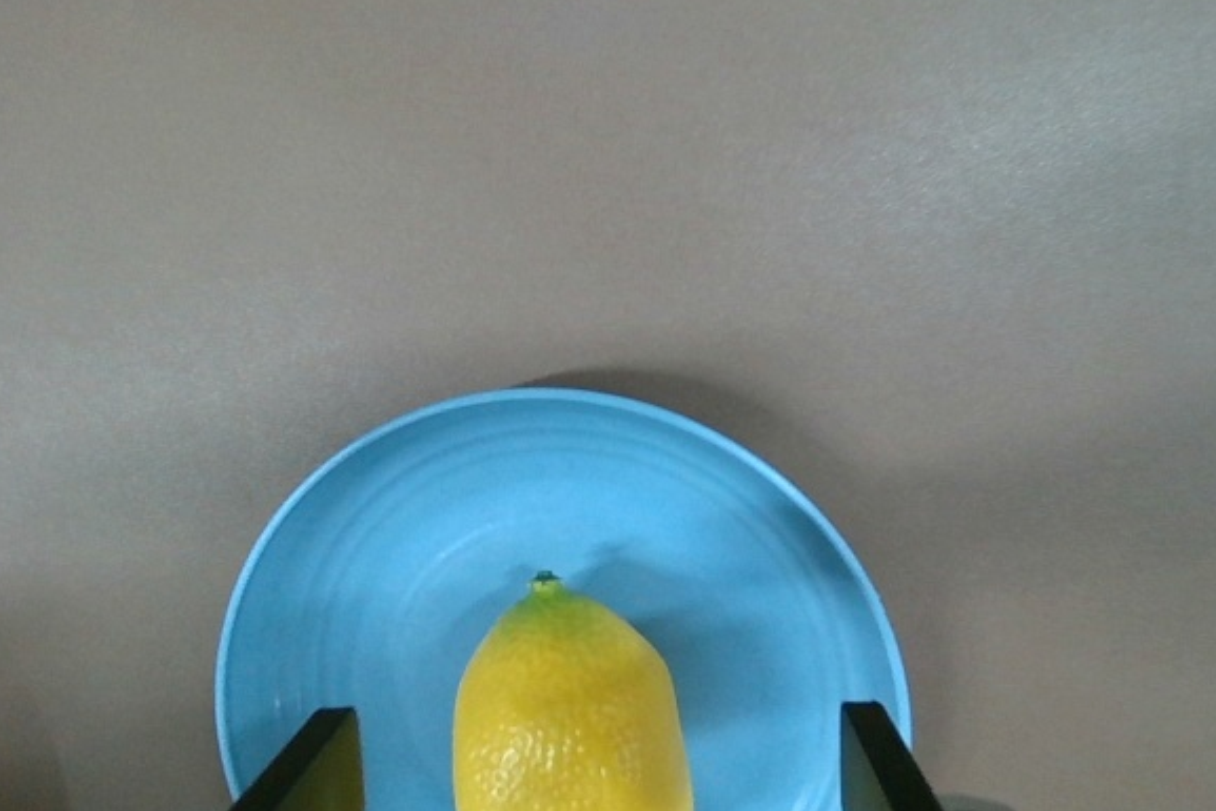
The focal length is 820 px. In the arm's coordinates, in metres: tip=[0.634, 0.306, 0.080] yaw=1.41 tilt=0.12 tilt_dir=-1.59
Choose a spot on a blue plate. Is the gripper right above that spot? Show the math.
Blue plate: pixel (378, 563)
Where the gripper would land: (637, 617)
Gap right in the image ≈ -0.080 m
Gap up in the image ≈ 0.007 m
Image right, in the arm's axes = (cos(yaw), sin(yaw)) = (cos(1.41), sin(1.41)) = (0.160, 0.987)
Image up, in the arm's axes = (-sin(yaw), cos(yaw)) = (-0.987, 0.160)
Move = gap right × image right + gap up × image up = -0.080 × (0.160, 0.987) + 0.007 × (-0.987, 0.160) = (-0.020, -0.078) m
Goal = tip + move = (0.634, 0.306) + (-0.020, -0.078) = (0.614, 0.228) m
Distance to move = √((-0.020)² + (-0.078)²) = 0.081 m
Lined up (within 0.02 m)? 0.081 ≥ 0.02, so no
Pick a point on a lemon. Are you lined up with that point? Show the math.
Lemon: pixel (572, 750)
Where the gripper would land: (637, 617)
Gap right in the image ≈ -0.012 m
Gap up in the image ≈ -0.020 m
Image right, in the arm's axes = (cos(yaw), sin(yaw)) = (cos(1.41), sin(1.41)) = (0.160, 0.987)
Image up, in the arm's axes = (-sin(yaw), cos(yaw)) = (-0.987, 0.160)
Move = gap right × image right + gap up × image up = -0.012 × (0.160, 0.987) + (-0.020) × (-0.987, 0.160) = (0.018, -0.015) m
Goal = tip + move = (0.634, 0.306) + (0.018, -0.015) = (0.652, 0.291) m
Distance to move = √(0.018² + (-0.015)²) = 0.023 m
Lined up (within 0.02 m)? 0.023 ≥ 0.02, so no
